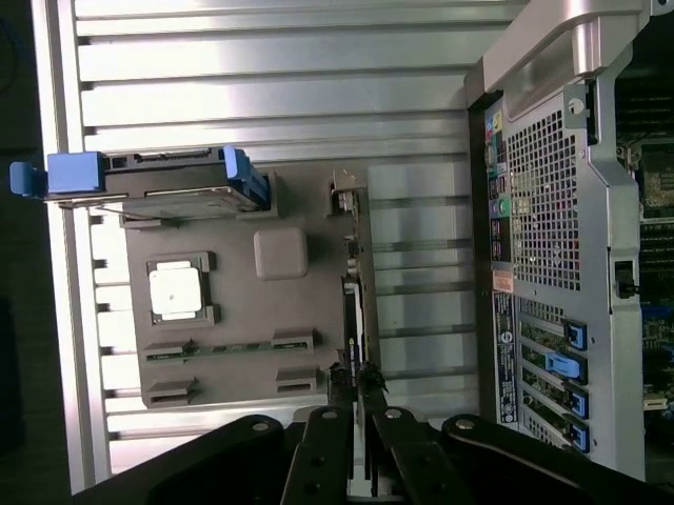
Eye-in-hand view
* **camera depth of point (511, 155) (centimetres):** 32
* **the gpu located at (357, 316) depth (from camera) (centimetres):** 30
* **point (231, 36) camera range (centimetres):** 37
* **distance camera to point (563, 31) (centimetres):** 23
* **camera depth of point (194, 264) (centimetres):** 36
